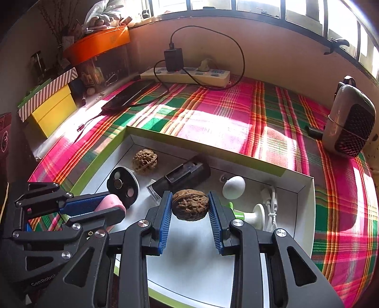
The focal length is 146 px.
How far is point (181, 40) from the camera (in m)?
0.36
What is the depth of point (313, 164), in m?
0.16
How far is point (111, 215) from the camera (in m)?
0.11
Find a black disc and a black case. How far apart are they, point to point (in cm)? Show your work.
Black disc: pixel (123, 187), depth ≈ 14.3 cm
Black case: pixel (187, 174), depth ≈ 14.5 cm
Difference across the image ≈ 7.1 cm
Depth difference = 14.5 - 14.3 = 0.2 cm
Distance = sqrt(difference across the image^2 + depth difference^2) = sqrt(7.1^2 + 0.2^2) = 7.1 cm
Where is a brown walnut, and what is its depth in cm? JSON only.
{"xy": [189, 208], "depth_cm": 10.4}
